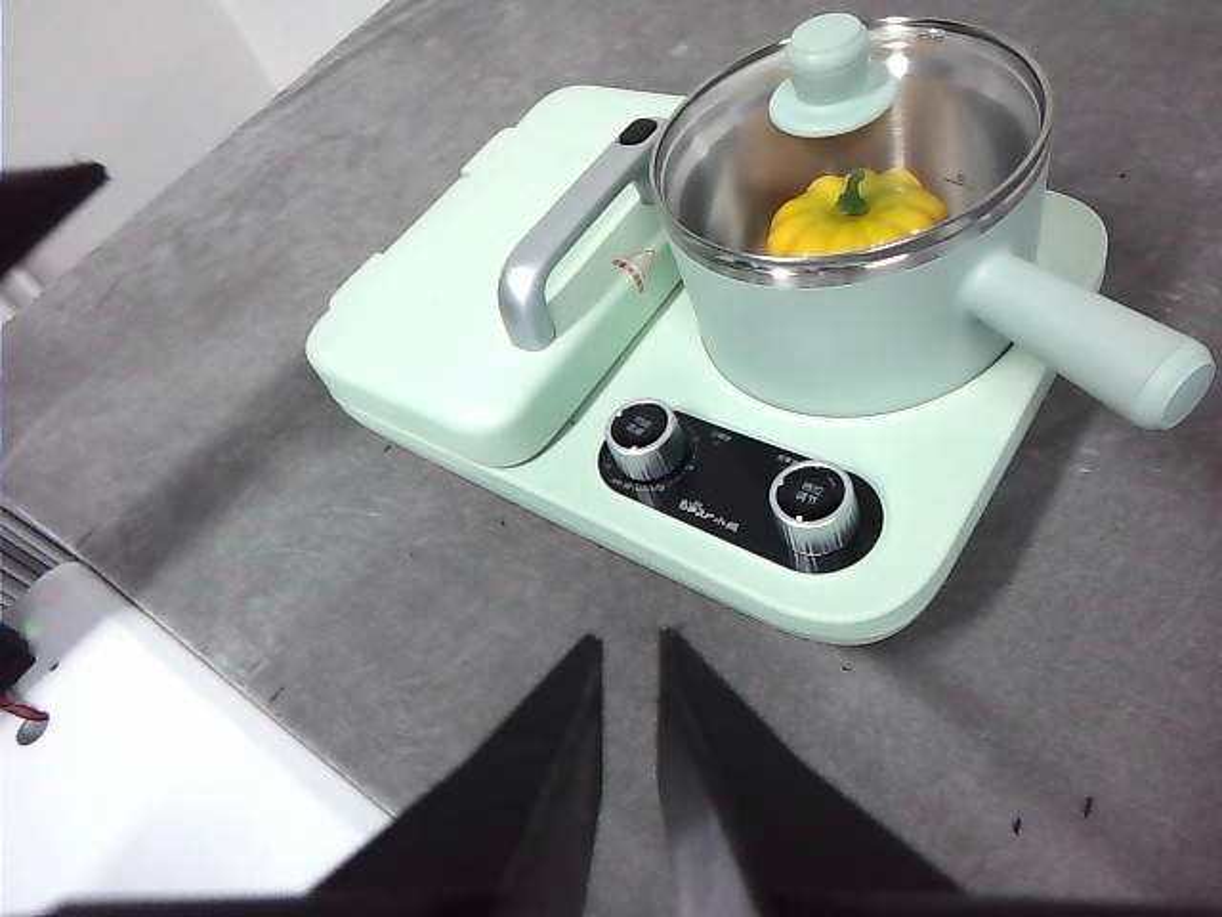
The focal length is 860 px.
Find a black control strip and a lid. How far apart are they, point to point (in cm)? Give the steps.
Black control strip: pixel (715, 491), depth ≈ 37.0 cm
Lid: pixel (930, 96), depth ≈ 36.6 cm
Offset across the image ≈ 19.0 cm
Depth offset = 37.0 - 36.6 = 0.4 cm
Total distance = √(offset across the image² + depth offset²) = √(19.0² + 0.4²) = 19.0 cm
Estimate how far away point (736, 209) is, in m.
0.40
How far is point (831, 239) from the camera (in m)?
0.37
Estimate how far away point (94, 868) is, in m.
0.41
